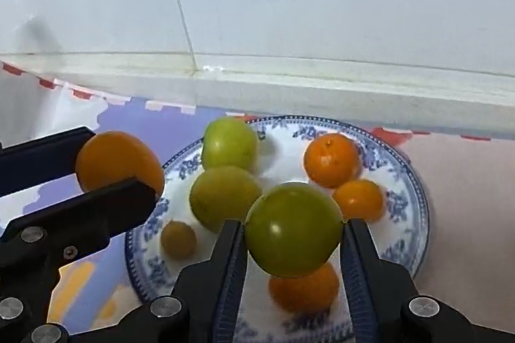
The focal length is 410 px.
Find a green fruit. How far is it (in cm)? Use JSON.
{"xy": [293, 231], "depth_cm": 10.5}
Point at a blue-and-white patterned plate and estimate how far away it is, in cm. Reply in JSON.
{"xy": [267, 332], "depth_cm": 21.4}
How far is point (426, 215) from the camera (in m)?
0.263
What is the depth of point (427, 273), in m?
0.242
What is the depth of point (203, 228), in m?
0.288
